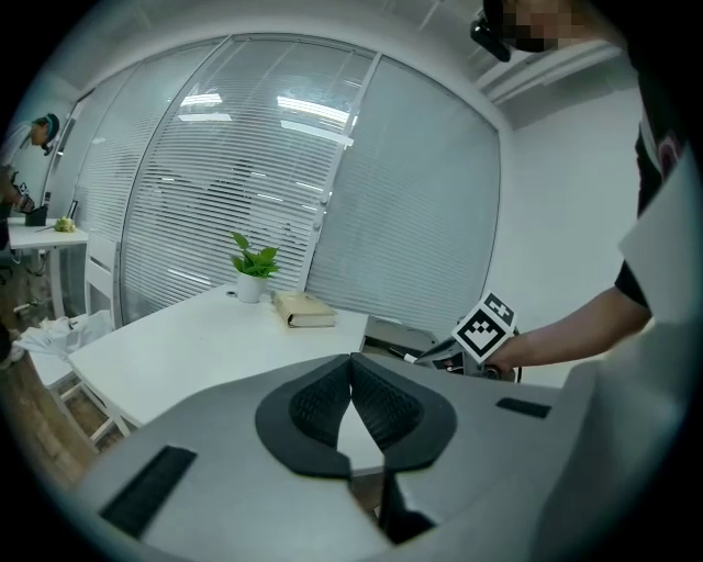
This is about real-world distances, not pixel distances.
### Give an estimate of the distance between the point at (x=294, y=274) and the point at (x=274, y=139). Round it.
61 centimetres.

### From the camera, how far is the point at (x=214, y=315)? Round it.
35 centimetres.

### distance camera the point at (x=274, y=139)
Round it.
56 centimetres.

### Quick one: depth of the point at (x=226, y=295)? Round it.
49 centimetres.

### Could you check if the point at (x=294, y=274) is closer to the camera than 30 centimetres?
No.

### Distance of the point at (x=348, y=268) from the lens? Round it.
72 centimetres.

